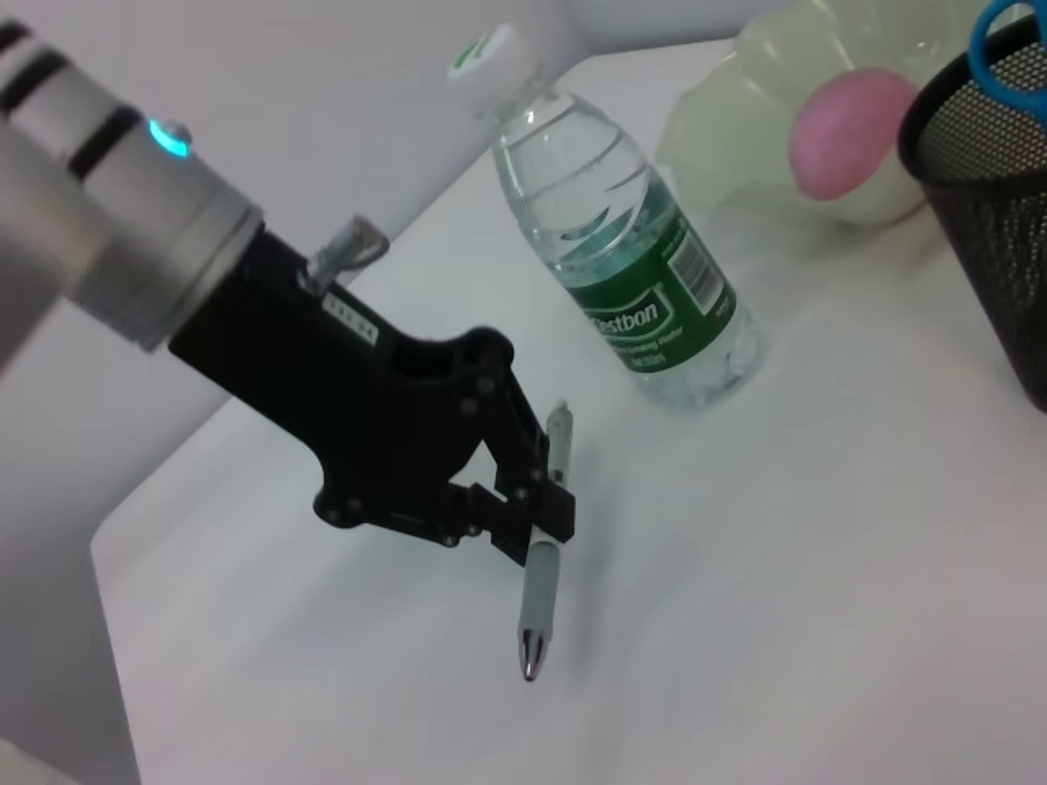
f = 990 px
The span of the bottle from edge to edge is 57 mm.
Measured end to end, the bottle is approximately 178 mm.
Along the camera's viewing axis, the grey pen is 361 mm out.
